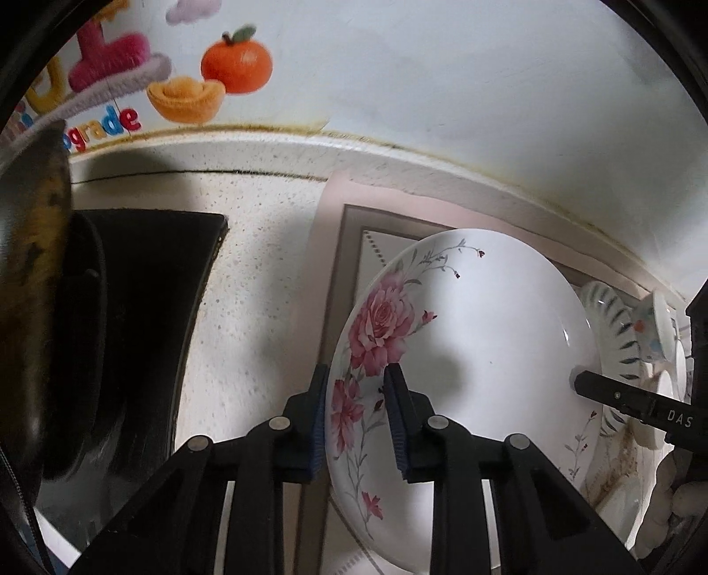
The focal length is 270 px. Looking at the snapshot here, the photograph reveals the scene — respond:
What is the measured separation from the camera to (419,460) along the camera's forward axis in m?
0.063

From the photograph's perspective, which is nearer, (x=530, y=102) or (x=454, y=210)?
(x=530, y=102)

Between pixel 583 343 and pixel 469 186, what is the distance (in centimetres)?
19.9

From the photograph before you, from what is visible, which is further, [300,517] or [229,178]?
[229,178]

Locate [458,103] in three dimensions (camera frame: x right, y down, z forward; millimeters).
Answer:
(92, -172, 180)

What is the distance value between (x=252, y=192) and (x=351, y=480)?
28.6cm

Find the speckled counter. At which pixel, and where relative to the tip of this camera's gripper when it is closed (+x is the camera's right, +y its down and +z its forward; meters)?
[257,283], offset (-0.088, -0.049, 0.105)

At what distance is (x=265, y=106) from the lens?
0.666ft

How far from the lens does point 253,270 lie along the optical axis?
0.785ft

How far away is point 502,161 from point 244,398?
336 millimetres

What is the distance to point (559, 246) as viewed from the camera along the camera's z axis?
296 millimetres

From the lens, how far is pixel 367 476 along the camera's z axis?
3.90 inches

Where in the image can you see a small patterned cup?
(655, 327)

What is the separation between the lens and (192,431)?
17.8 centimetres

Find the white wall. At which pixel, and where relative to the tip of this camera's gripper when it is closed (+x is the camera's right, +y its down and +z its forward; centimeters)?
(442, 88), offset (7.5, -21.3, 3.9)

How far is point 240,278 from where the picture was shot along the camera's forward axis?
0.770 ft

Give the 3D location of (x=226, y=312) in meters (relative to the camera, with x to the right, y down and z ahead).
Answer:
(-0.113, 0.013, 0.221)

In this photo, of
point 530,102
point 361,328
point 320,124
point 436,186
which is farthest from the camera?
point 436,186

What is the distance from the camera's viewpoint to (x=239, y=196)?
26.8cm

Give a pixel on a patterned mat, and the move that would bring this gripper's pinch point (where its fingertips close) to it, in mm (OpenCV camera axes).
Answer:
(340,248), offset (-13, -83, 128)

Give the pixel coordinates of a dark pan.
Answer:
(40,310)

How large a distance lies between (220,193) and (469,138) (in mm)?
273
